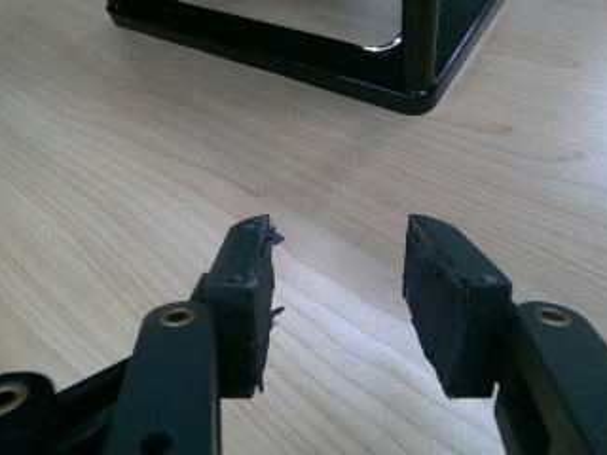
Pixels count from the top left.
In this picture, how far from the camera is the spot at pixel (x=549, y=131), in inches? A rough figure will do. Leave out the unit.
8
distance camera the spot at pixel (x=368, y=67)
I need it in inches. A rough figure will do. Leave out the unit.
9
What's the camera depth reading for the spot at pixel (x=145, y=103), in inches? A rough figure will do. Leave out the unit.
10
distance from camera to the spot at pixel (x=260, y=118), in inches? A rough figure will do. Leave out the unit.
9
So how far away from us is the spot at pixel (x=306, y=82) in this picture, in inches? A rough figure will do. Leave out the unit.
10
